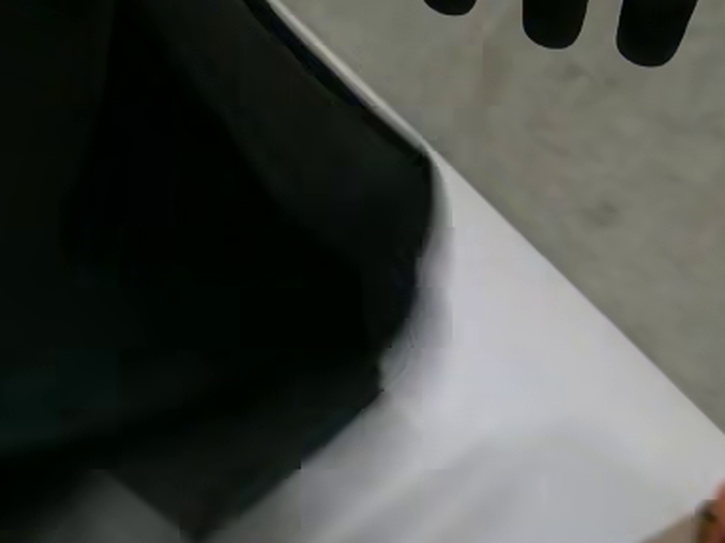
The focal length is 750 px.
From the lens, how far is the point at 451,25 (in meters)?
0.763

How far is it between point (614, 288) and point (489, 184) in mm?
165

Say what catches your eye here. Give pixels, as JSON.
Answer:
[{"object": "dark cloth", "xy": [44, 203]}]

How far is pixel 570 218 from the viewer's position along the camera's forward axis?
2.372ft

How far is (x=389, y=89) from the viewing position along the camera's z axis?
2.686ft

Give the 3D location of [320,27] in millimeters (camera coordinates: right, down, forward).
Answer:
(-45, -273, 855)

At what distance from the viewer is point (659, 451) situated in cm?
56.2

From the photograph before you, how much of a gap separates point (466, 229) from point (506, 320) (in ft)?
0.406

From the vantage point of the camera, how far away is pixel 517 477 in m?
0.436

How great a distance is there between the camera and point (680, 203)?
662 millimetres

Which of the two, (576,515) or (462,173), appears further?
(462,173)

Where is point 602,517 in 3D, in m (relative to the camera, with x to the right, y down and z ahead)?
(0.151, 0.155, 0.452)

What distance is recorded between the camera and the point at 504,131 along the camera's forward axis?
74.9 centimetres

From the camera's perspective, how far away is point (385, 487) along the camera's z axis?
0.373 m

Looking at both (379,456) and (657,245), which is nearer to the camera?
(379,456)

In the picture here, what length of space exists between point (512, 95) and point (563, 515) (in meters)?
0.444

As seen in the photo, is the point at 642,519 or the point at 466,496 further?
the point at 642,519

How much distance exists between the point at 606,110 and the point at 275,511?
0.516 meters
